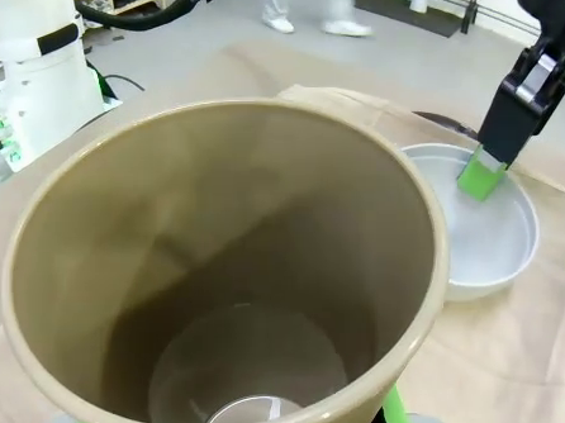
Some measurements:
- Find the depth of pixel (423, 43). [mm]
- 2971 millimeters
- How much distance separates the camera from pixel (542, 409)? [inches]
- 9 inches
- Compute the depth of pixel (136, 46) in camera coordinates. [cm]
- 270 centimeters
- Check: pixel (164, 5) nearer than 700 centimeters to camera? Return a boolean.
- true
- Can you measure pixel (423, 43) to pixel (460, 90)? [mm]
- 672 millimeters
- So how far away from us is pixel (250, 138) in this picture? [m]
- 0.12 meters
